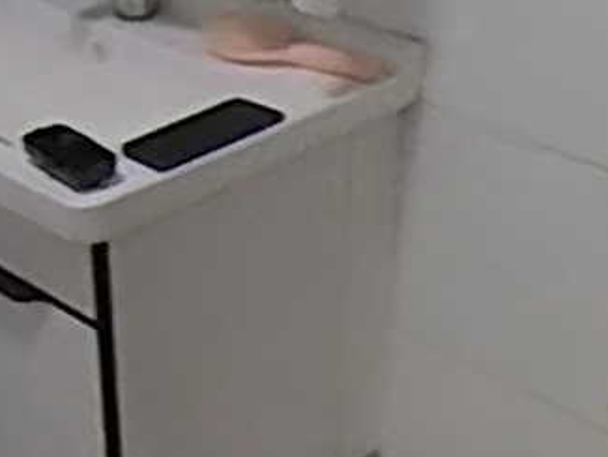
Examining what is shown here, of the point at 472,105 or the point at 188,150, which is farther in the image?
the point at 472,105

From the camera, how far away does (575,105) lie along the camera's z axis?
1425mm

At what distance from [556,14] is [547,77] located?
2.64 inches

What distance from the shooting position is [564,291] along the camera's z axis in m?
1.54

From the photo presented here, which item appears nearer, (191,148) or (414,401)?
(191,148)

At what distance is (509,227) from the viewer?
149.0 cm

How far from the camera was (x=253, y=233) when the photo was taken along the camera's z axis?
131.7 cm

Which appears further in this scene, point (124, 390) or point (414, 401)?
point (414, 401)

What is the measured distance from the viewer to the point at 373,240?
4.719 ft

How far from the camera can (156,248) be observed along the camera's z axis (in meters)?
1.23

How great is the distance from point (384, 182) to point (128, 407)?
1.122ft

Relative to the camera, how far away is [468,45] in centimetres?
135.3

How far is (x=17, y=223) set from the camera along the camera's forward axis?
1214 millimetres

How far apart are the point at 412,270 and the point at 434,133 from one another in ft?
0.53

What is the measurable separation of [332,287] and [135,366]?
24.4 cm

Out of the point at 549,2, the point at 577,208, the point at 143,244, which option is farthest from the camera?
the point at 577,208

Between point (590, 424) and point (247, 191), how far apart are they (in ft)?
1.80

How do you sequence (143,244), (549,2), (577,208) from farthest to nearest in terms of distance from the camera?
(577,208)
(549,2)
(143,244)

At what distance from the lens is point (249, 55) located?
4.535ft

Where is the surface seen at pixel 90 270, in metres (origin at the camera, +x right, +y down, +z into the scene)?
(-0.182, 0.036, 1.186)

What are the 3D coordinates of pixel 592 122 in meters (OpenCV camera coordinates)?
(0.290, -0.106, 1.441)

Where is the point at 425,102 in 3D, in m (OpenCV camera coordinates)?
(0.117, -0.122, 1.377)

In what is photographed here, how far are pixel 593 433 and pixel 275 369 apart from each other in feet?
1.31
